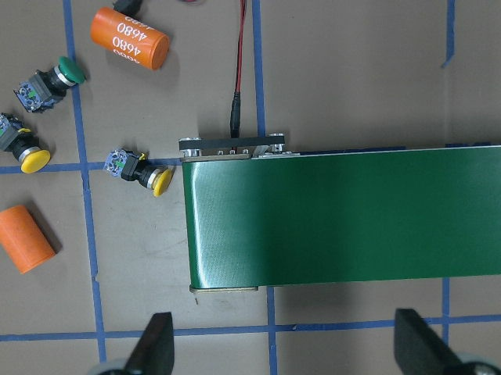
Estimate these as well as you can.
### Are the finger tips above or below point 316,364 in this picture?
above

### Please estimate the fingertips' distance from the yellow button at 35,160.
~0.424 m

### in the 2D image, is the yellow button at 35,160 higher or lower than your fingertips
higher

